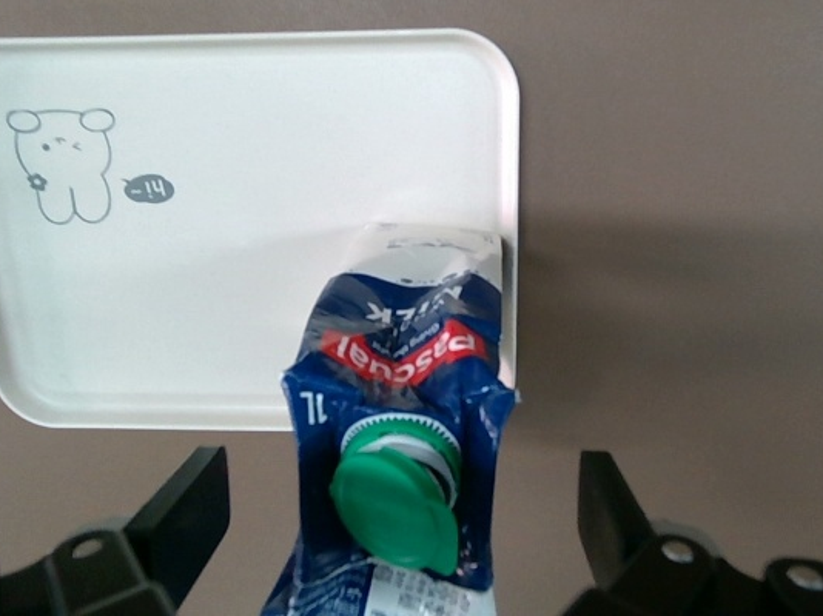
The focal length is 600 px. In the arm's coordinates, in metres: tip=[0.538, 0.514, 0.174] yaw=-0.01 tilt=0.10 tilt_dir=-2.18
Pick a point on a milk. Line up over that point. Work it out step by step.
Milk: pixel (399, 356)
Spot straight below the gripper: (410, 465)
Error right in the picture ≈ -0.003 m
Error up in the picture ≈ 0.029 m
Picture right, in the arm's axes = (cos(yaw), sin(yaw)) = (cos(-0.01), sin(-0.01)) = (1.000, -0.010)
Picture up, in the arm's axes = (-sin(yaw), cos(yaw)) = (0.010, 1.000)
Move = error right × picture right + error up × picture up = -0.003 × (1.000, -0.010) + 0.029 × (0.010, 1.000) = (-0.003, 0.029) m
Target = tip + move = (0.538, 0.514) + (-0.003, 0.029) = (0.535, 0.543) m
Distance to move = √((-0.003)² + 0.029²) = 0.029 m
Lined up before the move (within 0.02 m)? 0.029 ≥ 0.02, so no
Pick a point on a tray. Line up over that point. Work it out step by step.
Tray: pixel (230, 277)
Spot straight below the gripper: (410, 465)
Error right in the picture ≈ -0.121 m
Error up in the picture ≈ 0.011 m
Picture right, in the arm's axes = (cos(yaw), sin(yaw)) = (cos(-0.01), sin(-0.01)) = (1.000, -0.010)
Picture up, in the arm's axes = (-sin(yaw), cos(yaw)) = (0.010, 1.000)
Move = error right × picture right + error up × picture up = -0.121 × (1.000, -0.010) + 0.011 × (0.010, 1.000) = (-0.121, 0.012) m
Target = tip + move = (0.538, 0.514) + (-0.121, 0.012) = (0.417, 0.526) m
Distance to move = √((-0.121)² + 0.012²) = 0.122 m
Lined up before the move (within 0.02 m)? 0.122 ≥ 0.02, so no
